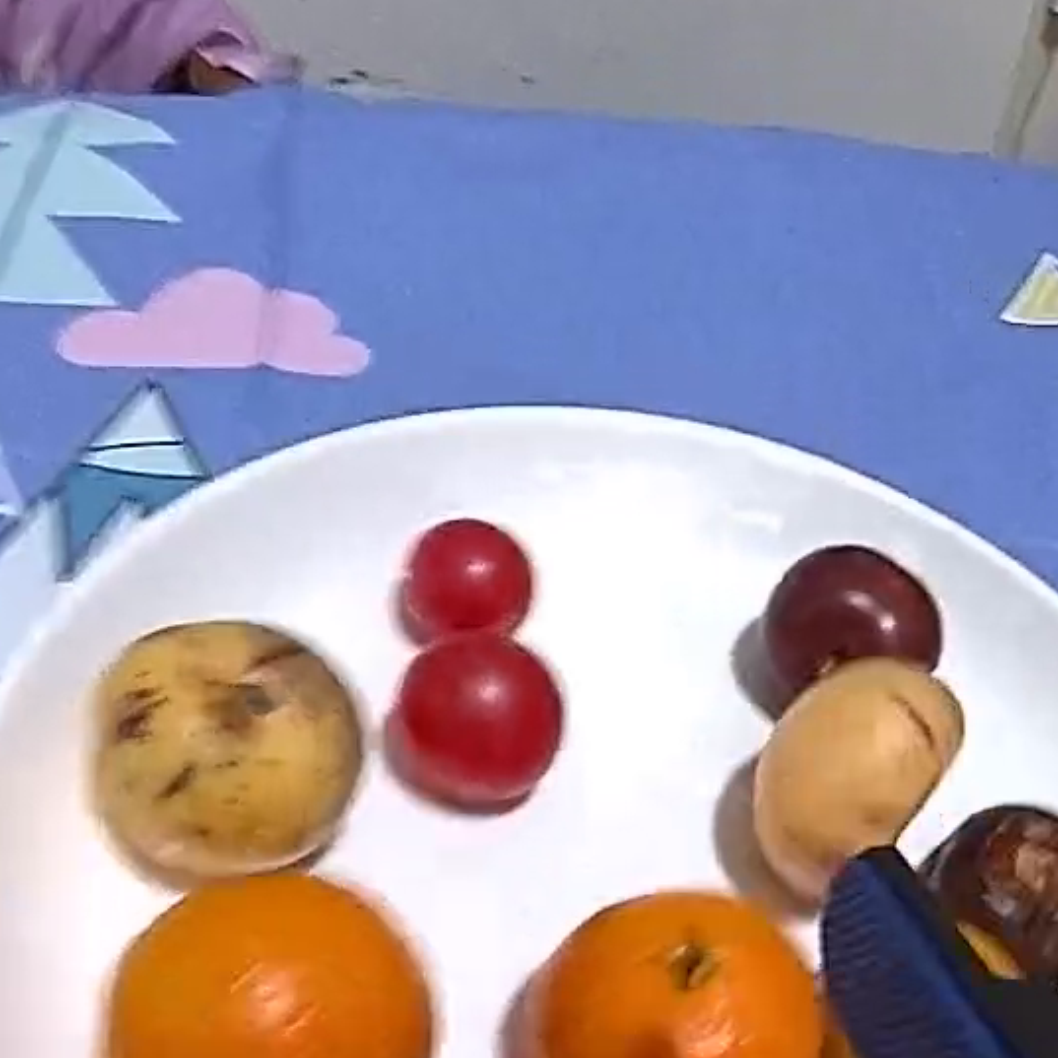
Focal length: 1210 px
1. Suppose a detector swapped the horizontal pixel positions of the pale round fruit at (225, 763) and the red tomato at (475, 727), with x growing rightward. Would the x-value it gives the red tomato at (475, 727) be too small or too large?
too small
2. To line the pale round fruit at (225, 763) up horizontally with the red tomato at (475, 727) in the image, which way should it not slide, left or right?
left
